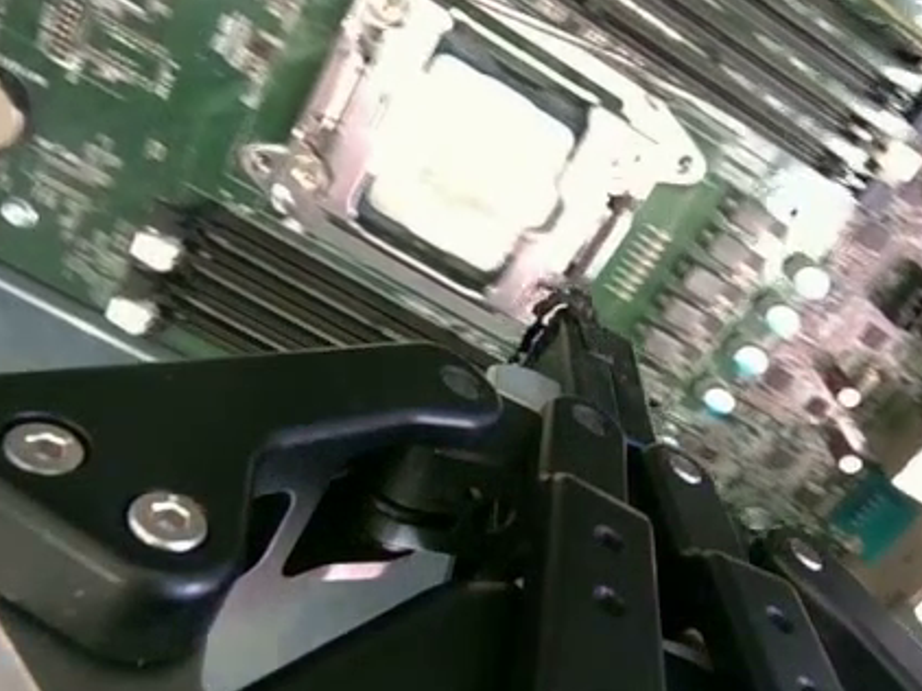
the cpu_width (mm): 47
measured depth of the cpu (mm): 214
